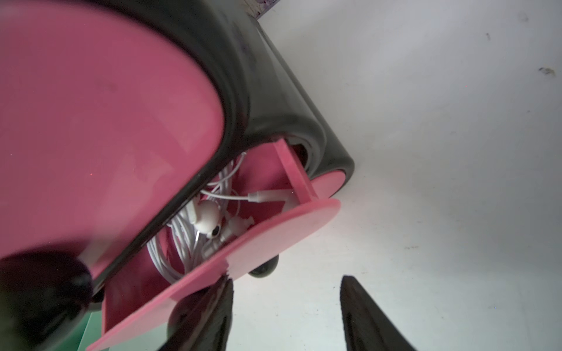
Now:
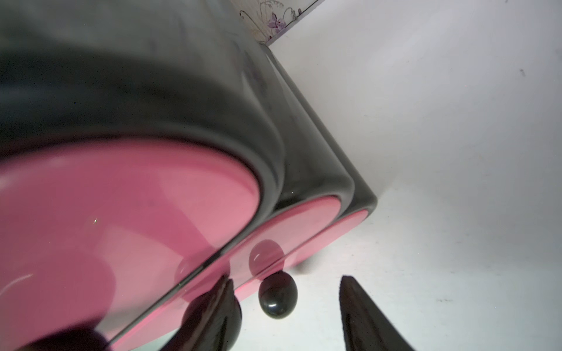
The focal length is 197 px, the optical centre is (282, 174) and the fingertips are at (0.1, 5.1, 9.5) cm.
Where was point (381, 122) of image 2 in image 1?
[360, 90]
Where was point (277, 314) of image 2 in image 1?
[258, 273]
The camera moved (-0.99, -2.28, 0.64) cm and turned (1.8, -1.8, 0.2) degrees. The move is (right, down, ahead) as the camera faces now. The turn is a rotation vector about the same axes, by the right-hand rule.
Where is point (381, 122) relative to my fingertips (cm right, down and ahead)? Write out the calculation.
In image 1: (360, 90)
Lens distortion: small, but non-square pixels can throw off triangulation
Depth by eye: about 16.9 cm
Right of the camera: about 8.5 cm
Down from the camera: about -4.2 cm
Offset = (right, down, depth) - fingertips = (8.5, -4.2, 16.9) - (0.1, 5.1, 9.5) = (8.4, -9.3, 7.4) cm
Is that point where the fingertips would close? no
